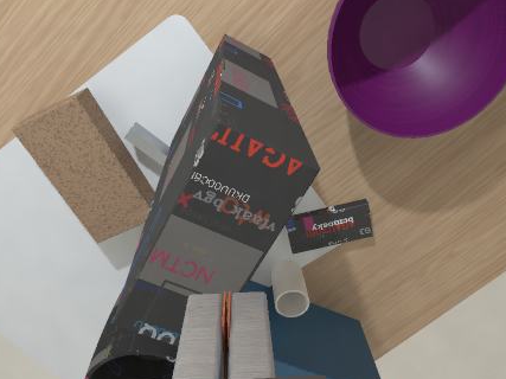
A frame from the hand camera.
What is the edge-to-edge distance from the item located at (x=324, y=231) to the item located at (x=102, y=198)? 0.13 meters
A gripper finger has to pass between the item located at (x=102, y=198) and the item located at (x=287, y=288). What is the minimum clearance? 0.15 meters
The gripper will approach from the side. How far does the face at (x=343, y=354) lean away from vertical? 0 deg
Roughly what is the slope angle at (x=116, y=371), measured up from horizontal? 87 deg
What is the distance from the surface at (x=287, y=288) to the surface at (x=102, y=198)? 0.20 meters
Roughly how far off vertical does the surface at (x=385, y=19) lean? 90 deg
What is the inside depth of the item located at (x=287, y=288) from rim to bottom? 0.05 meters
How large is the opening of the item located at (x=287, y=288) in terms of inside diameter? 0.03 meters
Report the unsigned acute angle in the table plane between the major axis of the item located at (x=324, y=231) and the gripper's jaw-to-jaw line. 12 deg
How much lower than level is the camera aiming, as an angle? 63 deg
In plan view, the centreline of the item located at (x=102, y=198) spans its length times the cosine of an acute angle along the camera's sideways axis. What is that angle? 65 deg
